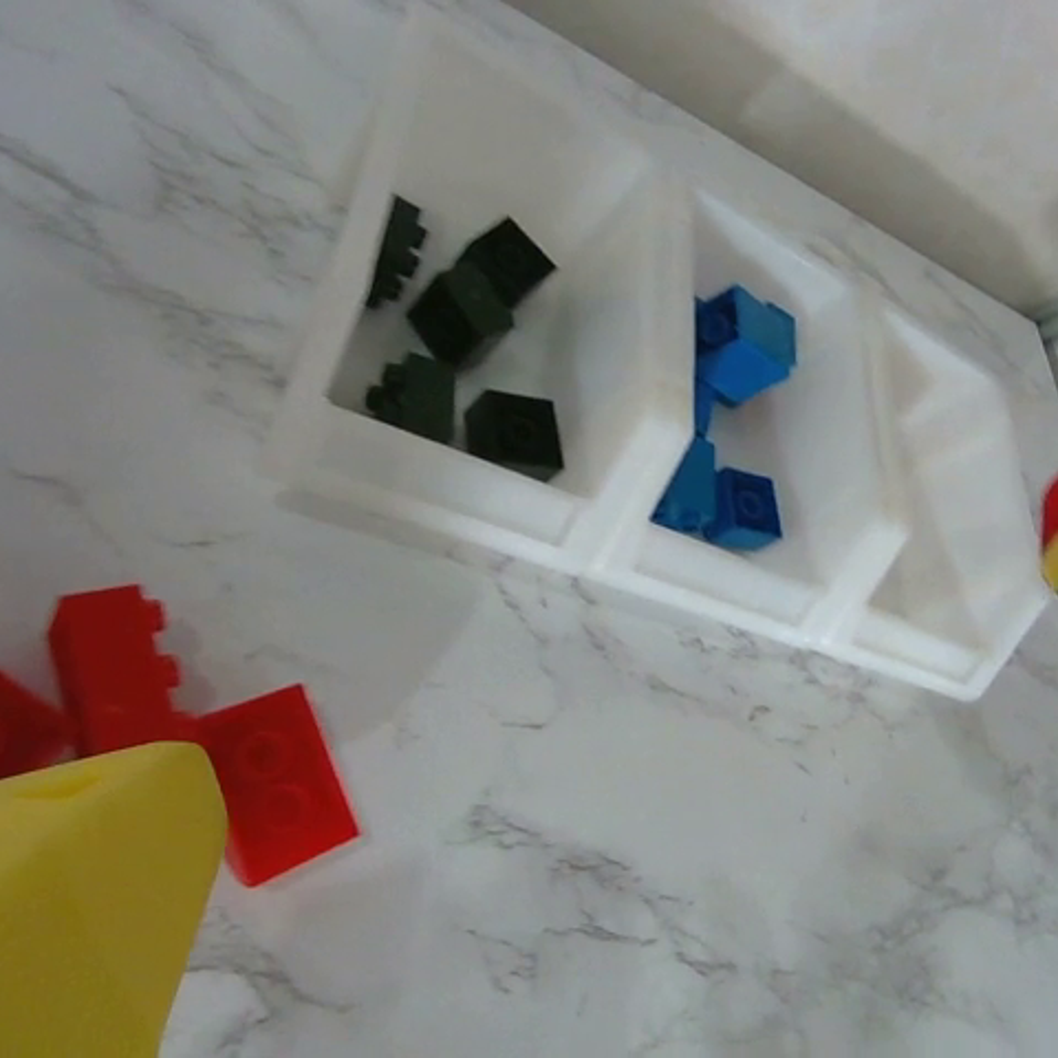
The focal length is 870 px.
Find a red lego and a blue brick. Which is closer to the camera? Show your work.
Red lego: pixel (287, 810), depth ≈ 23.8 cm
Blue brick: pixel (748, 516), depth ≈ 39.7 cm
Comparison: 23.8 < 39.7
Closer to the camera: red lego
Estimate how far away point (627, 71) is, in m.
0.555
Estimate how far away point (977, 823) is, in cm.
45.4
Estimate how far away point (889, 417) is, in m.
0.403
